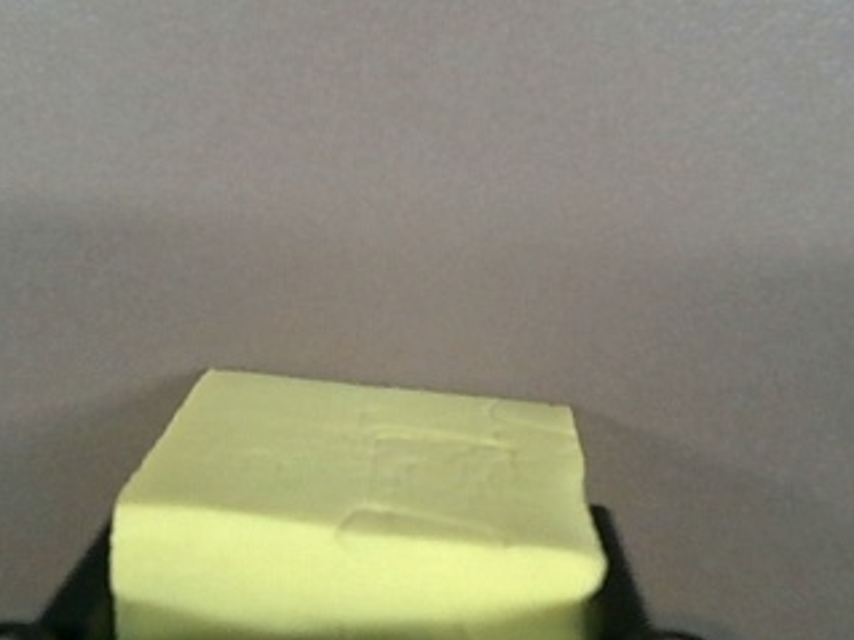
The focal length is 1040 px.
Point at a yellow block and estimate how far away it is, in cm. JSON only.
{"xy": [357, 571], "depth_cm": 12.6}
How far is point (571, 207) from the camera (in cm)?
17.9
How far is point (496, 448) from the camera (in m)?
0.16
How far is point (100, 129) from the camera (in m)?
0.18
